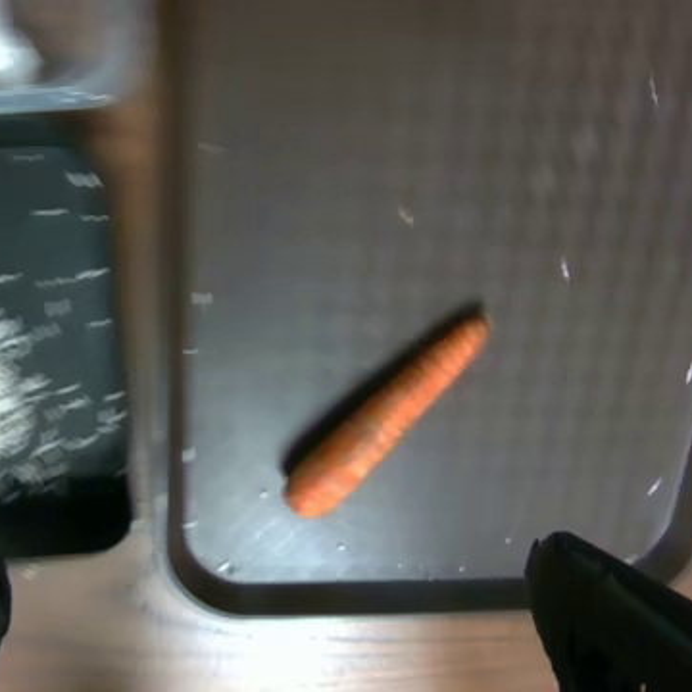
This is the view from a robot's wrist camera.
1. Up or down in my own frame, to aim at the black tray at (535, 160)?
[a] down
[b] up
[b] up
2. Looking at the image, is the black tray at (535, 160) situated on the gripper's left or right?
[a] right
[b] left
[a] right
3. Along the gripper's forward direction, how far do the fingertips have left to the black tray at (535, 160)?
[a] 32.0 centimeters
[b] 22.6 centimeters
[c] 45.3 centimeters
[d] 16.0 centimeters
[b] 22.6 centimeters
